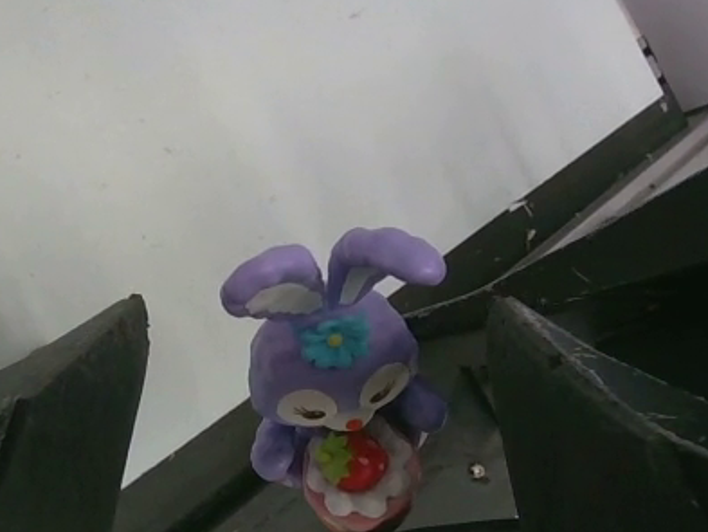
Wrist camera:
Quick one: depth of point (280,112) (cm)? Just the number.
41.3

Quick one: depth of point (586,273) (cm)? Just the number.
14.8

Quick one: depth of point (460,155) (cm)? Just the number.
48.1

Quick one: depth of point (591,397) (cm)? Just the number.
9.5

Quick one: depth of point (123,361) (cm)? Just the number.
13.2

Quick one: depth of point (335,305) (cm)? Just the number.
13.7

